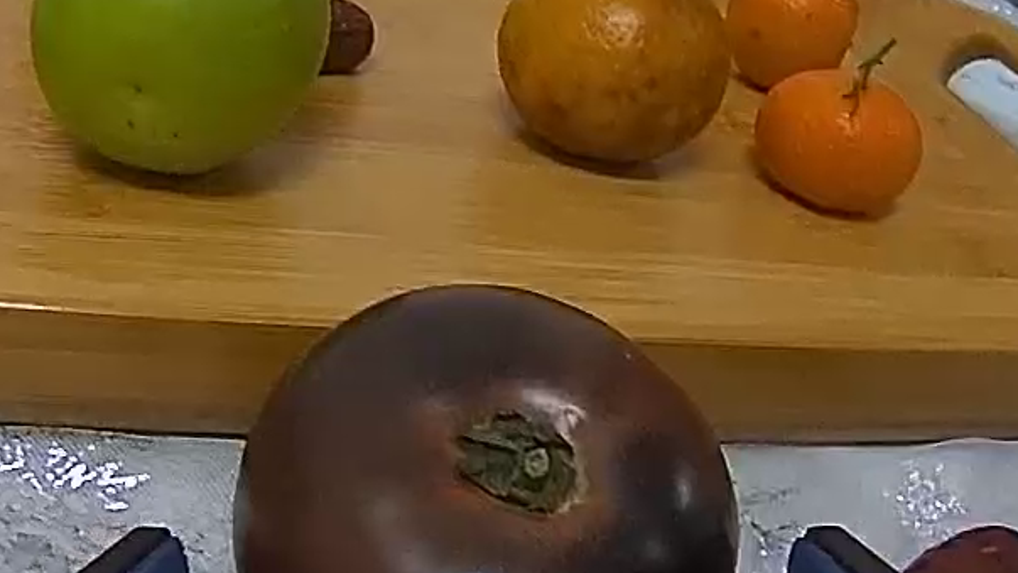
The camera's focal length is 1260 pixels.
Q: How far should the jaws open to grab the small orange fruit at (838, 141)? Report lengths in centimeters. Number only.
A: 4.0
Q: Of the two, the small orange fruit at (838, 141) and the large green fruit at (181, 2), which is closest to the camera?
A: large green fruit
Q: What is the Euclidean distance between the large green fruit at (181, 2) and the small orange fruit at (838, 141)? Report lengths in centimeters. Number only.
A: 15.4
